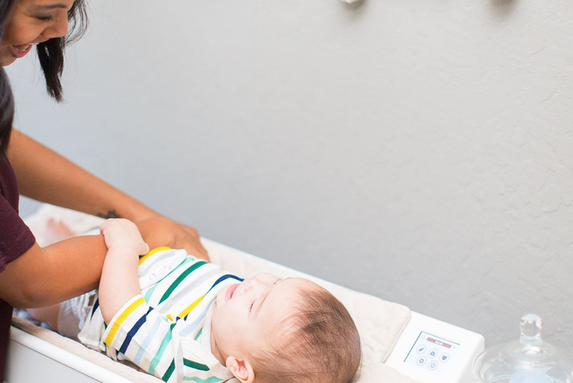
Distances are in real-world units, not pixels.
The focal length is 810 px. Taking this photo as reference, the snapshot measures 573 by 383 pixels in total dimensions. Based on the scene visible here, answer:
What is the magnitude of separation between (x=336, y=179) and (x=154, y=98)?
1.84ft

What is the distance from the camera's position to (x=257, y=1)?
176cm

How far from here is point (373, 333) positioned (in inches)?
52.6

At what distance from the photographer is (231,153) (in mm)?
1903

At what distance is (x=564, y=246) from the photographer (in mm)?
1388

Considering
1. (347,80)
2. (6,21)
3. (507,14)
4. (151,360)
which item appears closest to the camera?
(6,21)

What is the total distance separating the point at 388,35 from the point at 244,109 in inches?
16.6

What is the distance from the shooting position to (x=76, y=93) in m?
2.18

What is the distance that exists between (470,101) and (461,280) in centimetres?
34

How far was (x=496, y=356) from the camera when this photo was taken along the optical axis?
3.48 feet

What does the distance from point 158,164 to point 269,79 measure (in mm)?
432

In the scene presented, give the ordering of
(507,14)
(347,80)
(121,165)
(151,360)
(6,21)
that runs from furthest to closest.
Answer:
(121,165)
(347,80)
(507,14)
(151,360)
(6,21)

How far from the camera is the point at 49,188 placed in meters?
1.51

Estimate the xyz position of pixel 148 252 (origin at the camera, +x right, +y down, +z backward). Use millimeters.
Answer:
(-240, 106, -1422)

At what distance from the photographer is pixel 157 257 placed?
1.41 m

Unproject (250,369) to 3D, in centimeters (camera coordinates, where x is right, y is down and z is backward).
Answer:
(-5, 26, -119)

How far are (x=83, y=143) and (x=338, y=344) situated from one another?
49.9 inches

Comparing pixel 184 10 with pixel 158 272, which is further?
pixel 184 10

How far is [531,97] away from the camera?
54.5 inches

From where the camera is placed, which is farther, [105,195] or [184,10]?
[184,10]

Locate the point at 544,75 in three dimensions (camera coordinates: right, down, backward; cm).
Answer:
(44, -20, -136)

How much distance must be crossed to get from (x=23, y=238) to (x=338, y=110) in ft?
2.59

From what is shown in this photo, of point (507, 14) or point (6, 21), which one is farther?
point (507, 14)
